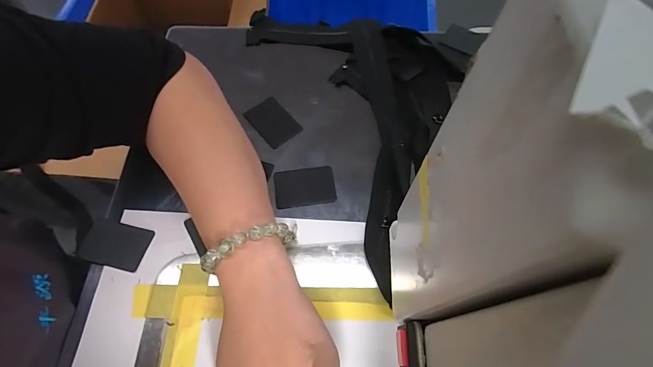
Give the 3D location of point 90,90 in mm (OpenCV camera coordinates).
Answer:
(-155, -61, 226)

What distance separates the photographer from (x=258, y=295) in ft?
0.719

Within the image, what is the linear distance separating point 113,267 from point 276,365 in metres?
0.162

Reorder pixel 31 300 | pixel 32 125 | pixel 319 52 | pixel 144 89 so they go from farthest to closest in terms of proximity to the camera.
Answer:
pixel 319 52 → pixel 144 89 → pixel 31 300 → pixel 32 125

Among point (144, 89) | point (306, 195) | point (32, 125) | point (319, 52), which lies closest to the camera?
point (32, 125)

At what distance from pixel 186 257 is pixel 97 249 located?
0.232 ft

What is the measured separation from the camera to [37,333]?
21.6 centimetres

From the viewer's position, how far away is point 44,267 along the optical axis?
23.6cm

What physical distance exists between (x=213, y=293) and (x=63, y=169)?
351mm

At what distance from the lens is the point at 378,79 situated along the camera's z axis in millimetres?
339

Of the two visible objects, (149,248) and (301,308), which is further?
(149,248)

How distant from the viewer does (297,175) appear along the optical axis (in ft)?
1.006

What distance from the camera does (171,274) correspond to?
272 millimetres

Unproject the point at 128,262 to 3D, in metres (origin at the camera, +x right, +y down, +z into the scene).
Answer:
(-0.157, 0.063, 0.273)

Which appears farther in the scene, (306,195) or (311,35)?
(311,35)

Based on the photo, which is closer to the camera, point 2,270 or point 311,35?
point 2,270

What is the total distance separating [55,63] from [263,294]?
18.7cm

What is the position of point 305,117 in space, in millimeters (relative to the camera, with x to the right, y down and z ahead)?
(-20, -66, 340)

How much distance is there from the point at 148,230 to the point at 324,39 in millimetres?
259

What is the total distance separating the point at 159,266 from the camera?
0.897ft

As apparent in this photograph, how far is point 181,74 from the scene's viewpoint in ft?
0.900

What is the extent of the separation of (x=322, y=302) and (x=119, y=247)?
0.169 metres

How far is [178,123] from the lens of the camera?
0.258m
